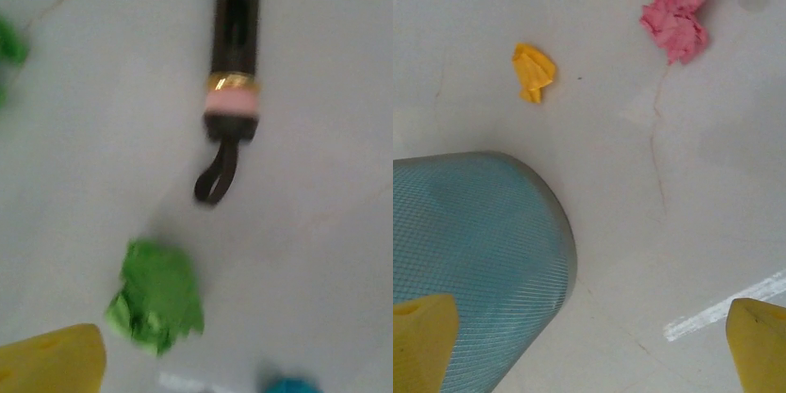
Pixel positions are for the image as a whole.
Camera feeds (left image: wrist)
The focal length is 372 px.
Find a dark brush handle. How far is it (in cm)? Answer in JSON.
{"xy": [231, 63], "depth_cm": 18.1}
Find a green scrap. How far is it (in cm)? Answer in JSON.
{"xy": [157, 295], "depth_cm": 17.9}
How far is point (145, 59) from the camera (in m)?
0.20
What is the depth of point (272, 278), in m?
0.22
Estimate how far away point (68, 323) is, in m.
0.21
